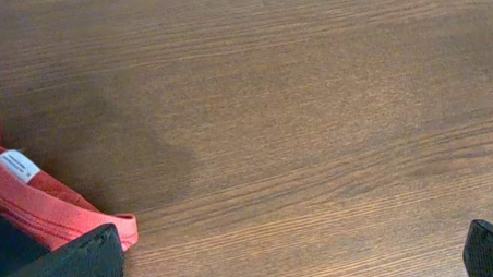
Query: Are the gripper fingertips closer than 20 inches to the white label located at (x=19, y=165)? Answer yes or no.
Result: yes
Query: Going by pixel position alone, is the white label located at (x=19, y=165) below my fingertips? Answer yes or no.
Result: no
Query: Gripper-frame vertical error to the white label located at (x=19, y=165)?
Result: down by 2.8 inches
